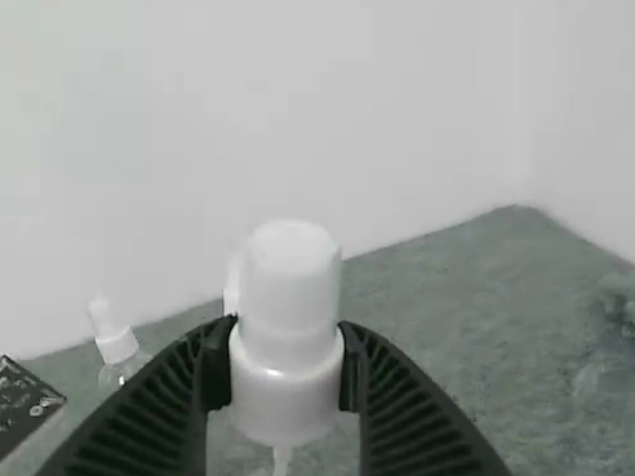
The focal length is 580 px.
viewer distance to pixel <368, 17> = 0.52 m
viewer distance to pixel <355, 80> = 0.54 m
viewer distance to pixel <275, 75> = 0.51 m
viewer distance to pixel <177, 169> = 0.51 m
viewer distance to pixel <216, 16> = 0.47 m
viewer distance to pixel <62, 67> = 0.44 m
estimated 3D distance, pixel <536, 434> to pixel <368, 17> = 0.36 m
